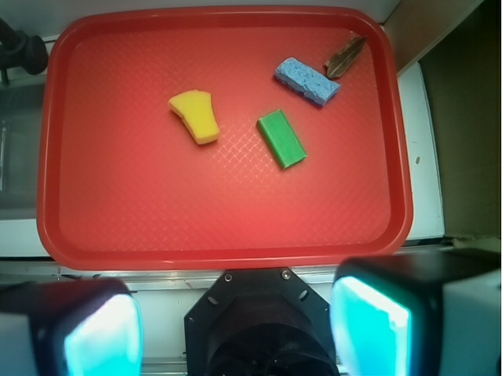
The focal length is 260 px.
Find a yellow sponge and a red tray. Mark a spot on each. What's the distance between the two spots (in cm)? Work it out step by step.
Yellow sponge: at (196, 115), depth ≈ 28.9 cm
Red tray: at (220, 258), depth ≈ 27.1 cm
Difference in the image plane ≈ 15.8 cm
Depth difference = 28.9 − 27.1 = 1.8 cm
Total distance = √(difference in the image plane² + depth difference²) = √(15.8² + 1.8²) = 15.9 cm
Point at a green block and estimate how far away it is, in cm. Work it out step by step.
Pixel: (281, 139)
Edges: (267, 115), (295, 163)
Span in pixels = √((295 − 267)² + (163 − 115)²) = 56 px
Physical span ≈ 6.4 cm
Depth = focal length × physical span / span in pixels = 260 × 6.4 / 56 = 29.7 cm
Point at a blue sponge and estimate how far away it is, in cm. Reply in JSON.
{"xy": [307, 81], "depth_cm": 29.6}
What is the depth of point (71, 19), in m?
0.303
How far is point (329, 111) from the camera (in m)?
0.307
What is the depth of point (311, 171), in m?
0.299
